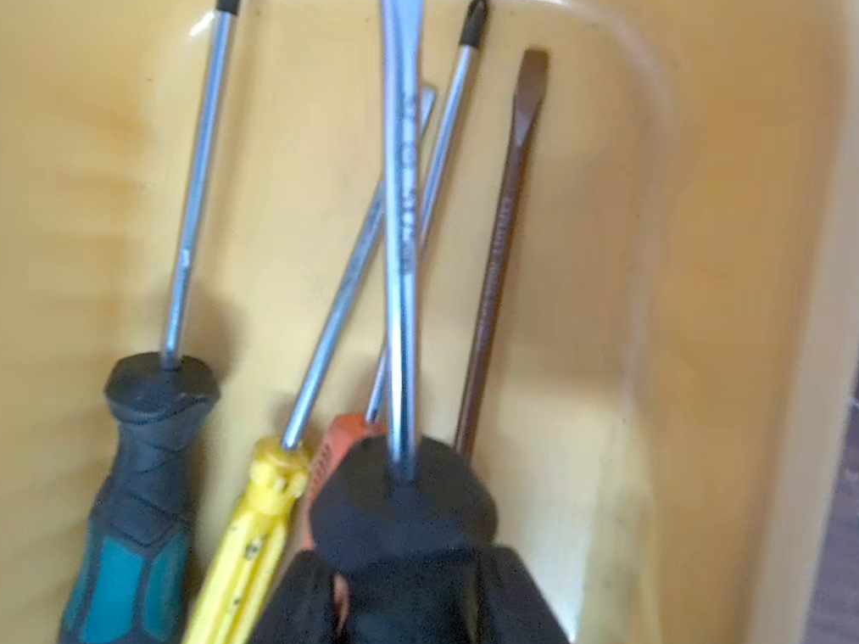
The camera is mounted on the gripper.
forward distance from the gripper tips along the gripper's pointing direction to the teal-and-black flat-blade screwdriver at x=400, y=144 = 1.0 cm
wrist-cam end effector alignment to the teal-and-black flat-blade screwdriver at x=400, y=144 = 0.2 cm to the right, 6.7 cm up
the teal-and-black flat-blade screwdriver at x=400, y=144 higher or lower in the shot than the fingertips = higher
